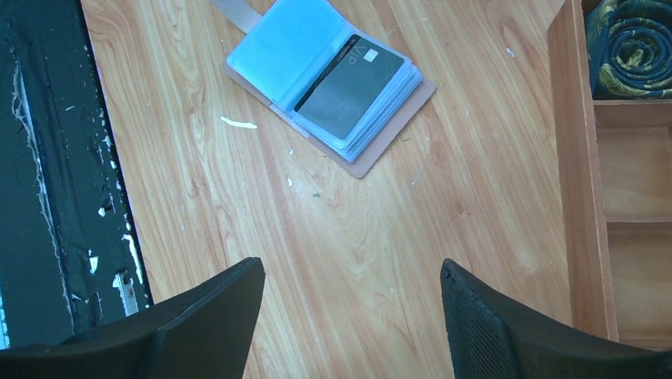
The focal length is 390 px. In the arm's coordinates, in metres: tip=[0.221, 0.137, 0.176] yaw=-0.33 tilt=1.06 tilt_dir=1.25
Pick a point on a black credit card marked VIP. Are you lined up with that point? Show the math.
Black credit card marked VIP: at (354, 40)
Going straight down, the gripper lands at: (360, 280)
Error right in the picture ~ -0.006 m
Error up in the picture ~ 0.199 m
Picture right, in the arm's axes = (cos(yaw), sin(yaw)) = (cos(-0.33), sin(-0.33)) = (0.946, -0.324)
Picture up, in the arm's axes = (-sin(yaw), cos(yaw)) = (0.324, 0.946)
Move = error right * picture right + error up * picture up = -0.006 * (0.946, -0.324) + 0.199 * (0.324, 0.946) = (0.059, 0.190) m
Goal = tip + move = (0.221, 0.137) + (0.059, 0.190) = (0.280, 0.327) m
Distance to move = sqrt(0.059**2 + 0.190**2) = 0.199 m
Lined up (within 0.02 m)? 0.199 >= 0.02, so no
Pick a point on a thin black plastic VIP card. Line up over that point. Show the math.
Thin black plastic VIP card: at (359, 72)
Going straight down, the gripper lands at: (360, 280)
Error right in the picture ~ -0.001 m
Error up in the picture ~ 0.167 m
Picture right, in the arm's axes = (cos(yaw), sin(yaw)) = (cos(-0.33), sin(-0.33)) = (0.946, -0.324)
Picture up, in the arm's axes = (-sin(yaw), cos(yaw)) = (0.324, 0.946)
Move = error right * picture right + error up * picture up = -0.001 * (0.946, -0.324) + 0.167 * (0.324, 0.946) = (0.053, 0.158) m
Goal = tip + move = (0.221, 0.137) + (0.053, 0.158) = (0.274, 0.295) m
Distance to move = sqrt(0.053**2 + 0.158**2) = 0.167 m
Lined up already (within 0.02 m)? 0.167 >= 0.02, so no
